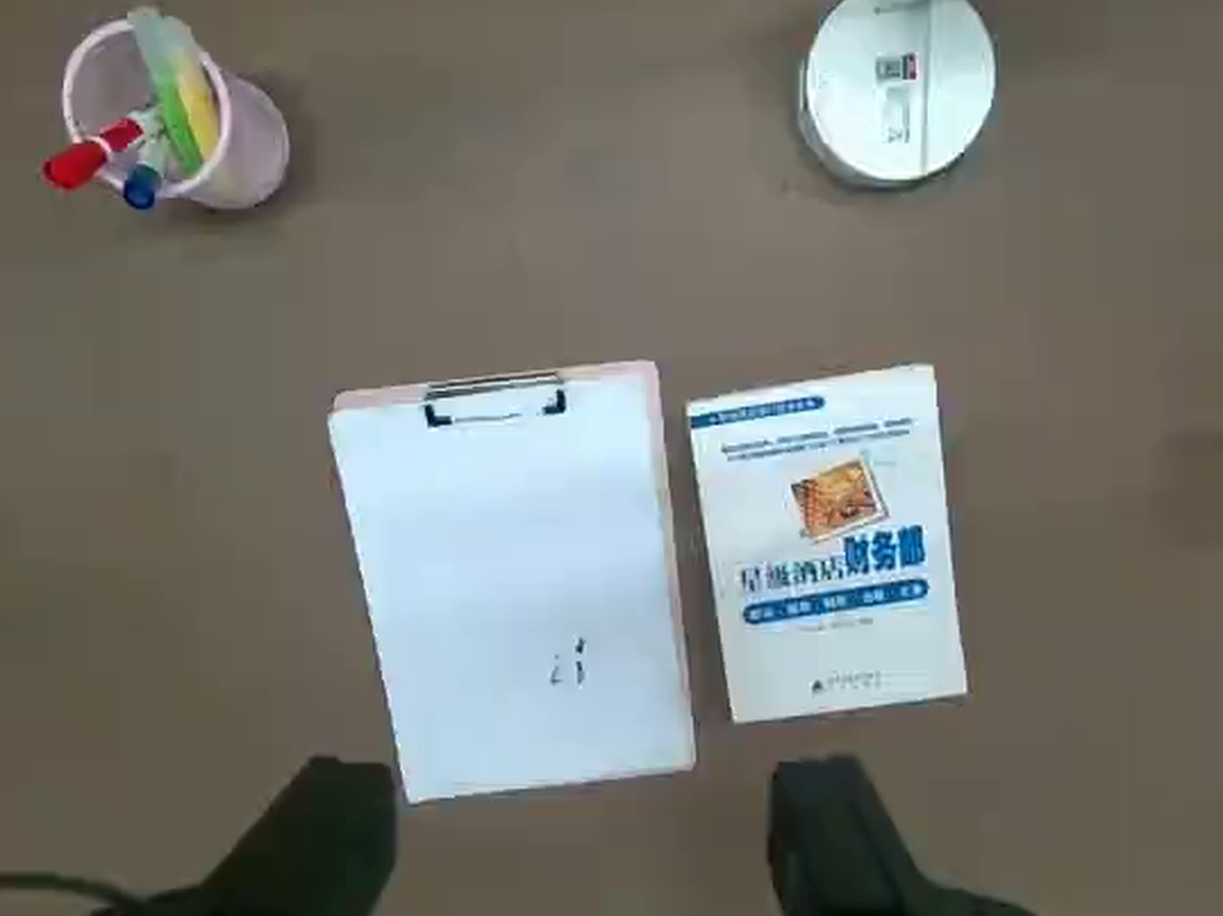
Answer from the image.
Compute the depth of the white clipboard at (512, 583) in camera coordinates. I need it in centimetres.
It's about 63.1 centimetres away.

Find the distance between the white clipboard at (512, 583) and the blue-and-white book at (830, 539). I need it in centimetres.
Straight line: 22.8 centimetres.

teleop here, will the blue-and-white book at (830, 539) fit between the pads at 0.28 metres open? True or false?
True.

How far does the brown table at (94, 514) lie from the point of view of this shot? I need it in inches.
About 24.3 inches from the camera.

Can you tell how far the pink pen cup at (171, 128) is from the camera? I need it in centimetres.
The depth is 49.0 centimetres.

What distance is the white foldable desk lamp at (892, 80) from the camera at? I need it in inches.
Close to 21.2 inches.

